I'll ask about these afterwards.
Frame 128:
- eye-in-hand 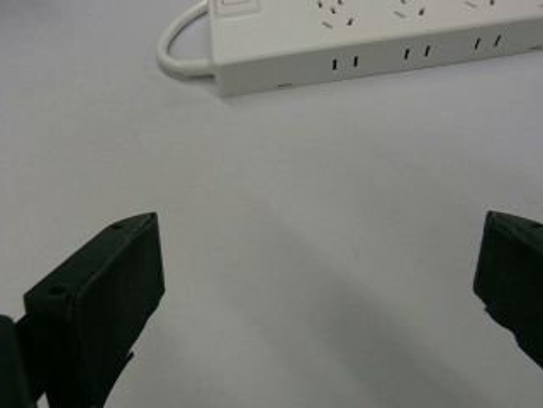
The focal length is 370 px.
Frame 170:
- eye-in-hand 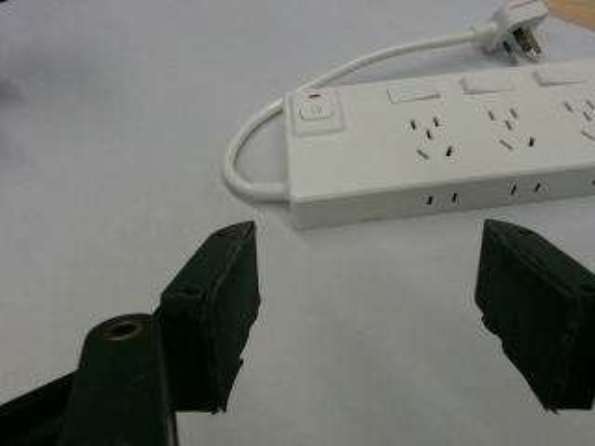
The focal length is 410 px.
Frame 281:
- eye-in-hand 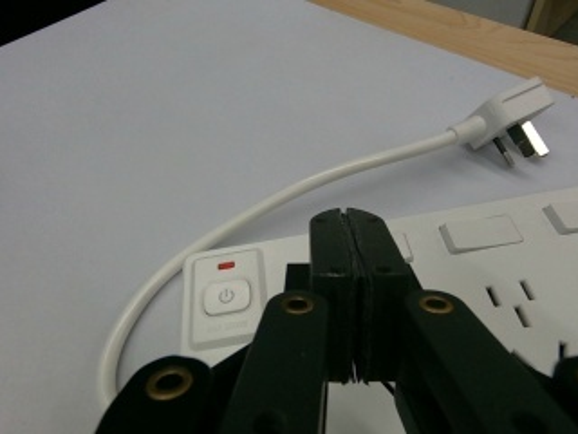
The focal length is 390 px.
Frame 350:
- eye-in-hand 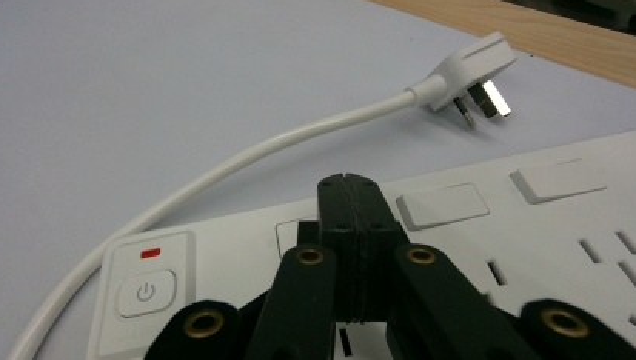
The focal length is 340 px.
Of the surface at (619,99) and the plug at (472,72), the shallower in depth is the plug at (472,72).
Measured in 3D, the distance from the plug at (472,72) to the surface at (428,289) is 12.3 cm.
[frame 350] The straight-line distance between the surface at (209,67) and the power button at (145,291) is 16.1 cm.
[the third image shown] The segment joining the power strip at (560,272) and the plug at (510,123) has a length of 8.1 cm.
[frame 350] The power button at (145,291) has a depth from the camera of 10.5 cm.
